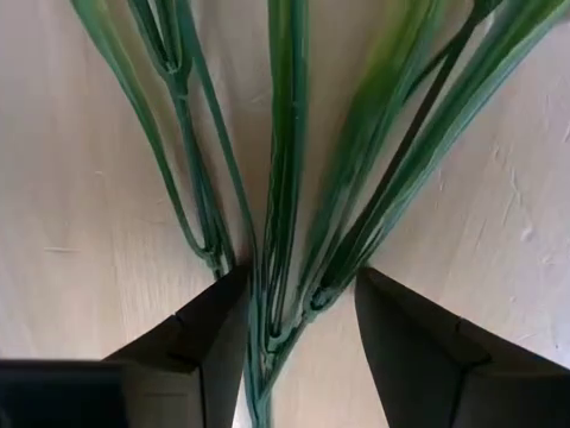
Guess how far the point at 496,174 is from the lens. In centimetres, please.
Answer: 8.6 cm
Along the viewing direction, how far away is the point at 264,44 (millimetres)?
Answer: 77 mm
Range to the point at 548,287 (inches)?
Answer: 3.8 in
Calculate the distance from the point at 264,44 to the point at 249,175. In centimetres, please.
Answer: 2.8 cm
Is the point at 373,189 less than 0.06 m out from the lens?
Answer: no
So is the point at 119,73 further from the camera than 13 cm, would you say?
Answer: no
